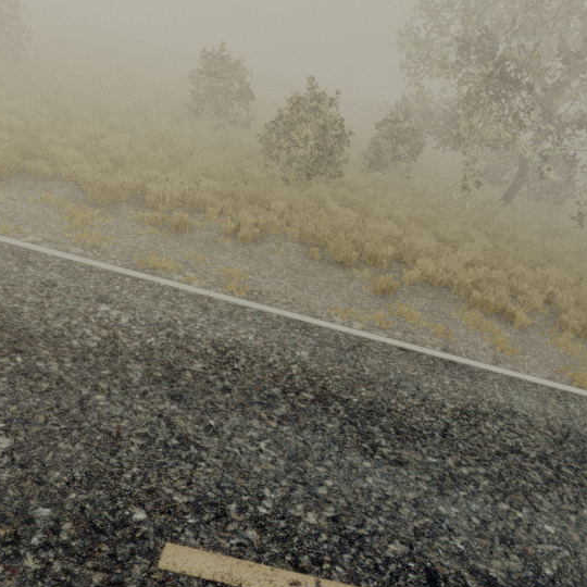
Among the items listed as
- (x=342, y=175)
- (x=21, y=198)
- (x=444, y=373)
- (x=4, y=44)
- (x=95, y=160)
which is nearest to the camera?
(x=444, y=373)

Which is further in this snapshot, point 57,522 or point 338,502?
point 338,502

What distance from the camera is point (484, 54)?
11.4 m

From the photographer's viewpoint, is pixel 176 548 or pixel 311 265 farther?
pixel 311 265

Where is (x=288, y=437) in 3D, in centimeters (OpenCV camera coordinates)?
(-6, 159, 383)

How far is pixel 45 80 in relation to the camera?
14.6m

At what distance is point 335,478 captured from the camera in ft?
11.8

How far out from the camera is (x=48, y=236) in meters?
6.12

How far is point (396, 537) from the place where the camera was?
10.7 feet

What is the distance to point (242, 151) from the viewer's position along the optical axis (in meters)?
12.9

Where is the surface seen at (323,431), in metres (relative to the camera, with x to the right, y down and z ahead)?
(0.34, 1.58, 4.02)

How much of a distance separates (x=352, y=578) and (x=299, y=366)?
238 centimetres

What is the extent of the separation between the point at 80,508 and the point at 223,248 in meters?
5.34

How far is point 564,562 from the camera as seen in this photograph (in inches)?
138

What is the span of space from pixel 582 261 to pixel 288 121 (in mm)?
11805

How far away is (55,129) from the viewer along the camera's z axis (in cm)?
1035

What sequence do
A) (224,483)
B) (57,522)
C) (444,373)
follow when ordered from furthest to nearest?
(444,373) > (224,483) > (57,522)

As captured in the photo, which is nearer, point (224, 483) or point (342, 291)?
point (224, 483)

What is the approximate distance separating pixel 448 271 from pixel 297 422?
21.5ft

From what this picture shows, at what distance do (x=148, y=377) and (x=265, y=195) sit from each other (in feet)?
21.4

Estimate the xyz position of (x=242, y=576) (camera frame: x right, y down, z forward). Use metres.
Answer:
(-0.40, 2.22, 2.72)

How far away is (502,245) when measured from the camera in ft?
36.3

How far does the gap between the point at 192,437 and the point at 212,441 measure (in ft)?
0.67
